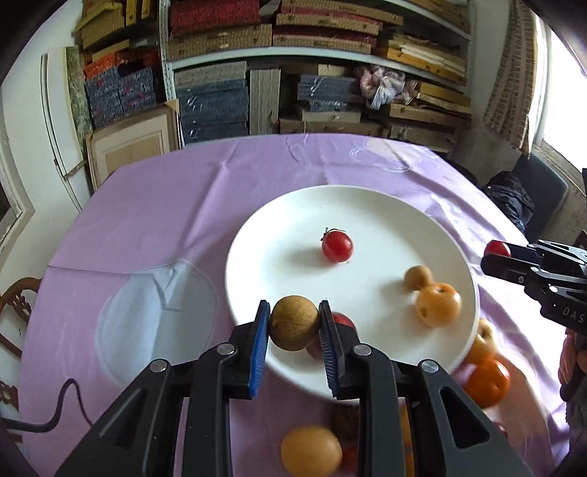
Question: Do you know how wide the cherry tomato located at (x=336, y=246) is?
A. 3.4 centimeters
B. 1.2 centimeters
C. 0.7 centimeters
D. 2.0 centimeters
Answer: A. 3.4 centimeters

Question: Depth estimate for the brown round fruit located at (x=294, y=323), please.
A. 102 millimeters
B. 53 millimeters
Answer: A. 102 millimeters

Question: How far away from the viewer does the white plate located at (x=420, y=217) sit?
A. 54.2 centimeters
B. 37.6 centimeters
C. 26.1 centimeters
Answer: C. 26.1 centimeters

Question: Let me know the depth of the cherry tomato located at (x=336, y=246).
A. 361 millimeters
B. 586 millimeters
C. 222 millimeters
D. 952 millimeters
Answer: C. 222 millimeters

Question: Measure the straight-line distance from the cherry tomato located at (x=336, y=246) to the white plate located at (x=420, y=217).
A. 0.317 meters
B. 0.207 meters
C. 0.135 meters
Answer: C. 0.135 meters

